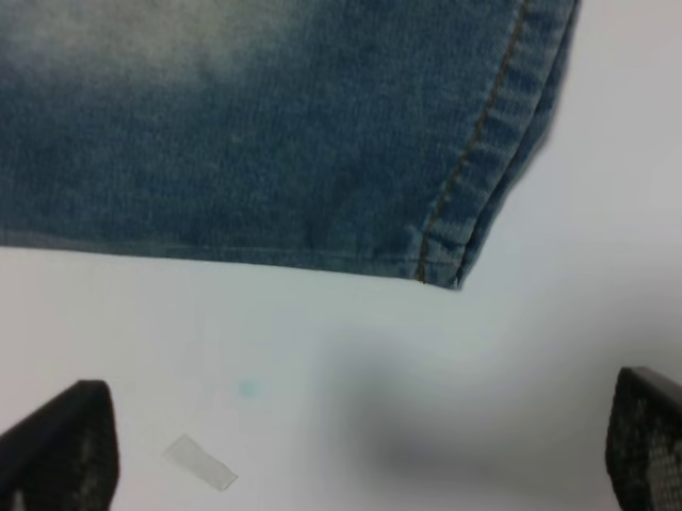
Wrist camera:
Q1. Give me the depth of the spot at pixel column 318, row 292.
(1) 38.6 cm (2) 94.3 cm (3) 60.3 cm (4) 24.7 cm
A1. (4)

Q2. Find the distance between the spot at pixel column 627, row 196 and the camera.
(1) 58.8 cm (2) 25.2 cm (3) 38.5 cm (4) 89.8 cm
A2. (2)

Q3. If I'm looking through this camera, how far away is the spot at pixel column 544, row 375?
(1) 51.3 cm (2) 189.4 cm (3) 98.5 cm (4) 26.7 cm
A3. (4)

